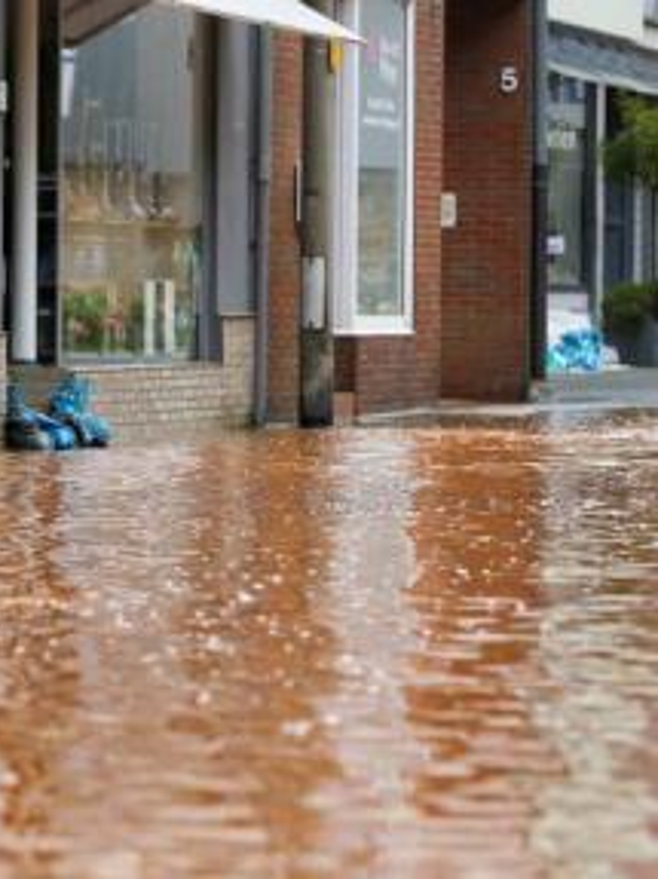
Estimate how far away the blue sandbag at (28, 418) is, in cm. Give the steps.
Edge pixels: (18, 385), (19, 450)
Actual span ≈ 36.9 cm
Apparent span = √((19 − 18)² + (450 − 385)²) = 65 px
Focal length ≈ 3740 px
Distance from the camera = focal length × actual span ÷ apparent span = 3740 × 36.9 ÷ 65 = 2123.2 cm
